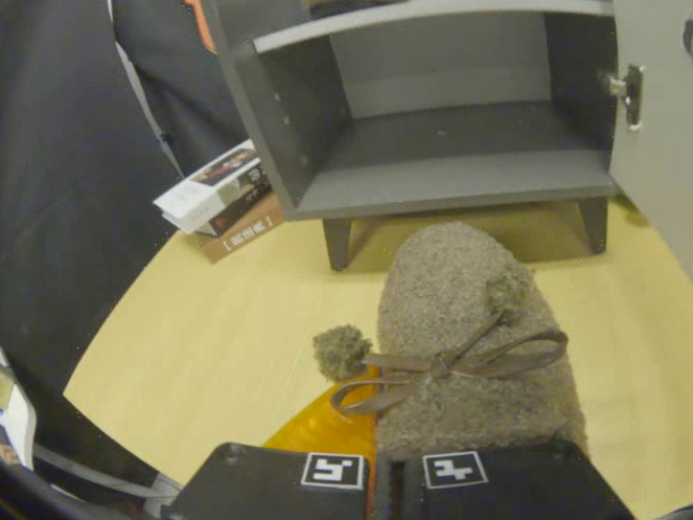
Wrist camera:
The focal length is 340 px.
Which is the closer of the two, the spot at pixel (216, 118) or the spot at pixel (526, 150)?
the spot at pixel (526, 150)
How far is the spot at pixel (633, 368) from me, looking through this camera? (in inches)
around 8.6 in
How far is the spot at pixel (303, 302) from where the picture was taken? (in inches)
around 17.2 in
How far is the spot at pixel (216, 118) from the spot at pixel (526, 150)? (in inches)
around 30.9 in
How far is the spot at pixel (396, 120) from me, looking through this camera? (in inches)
around 20.1 in
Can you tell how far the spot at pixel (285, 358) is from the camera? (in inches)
around 14.6 in
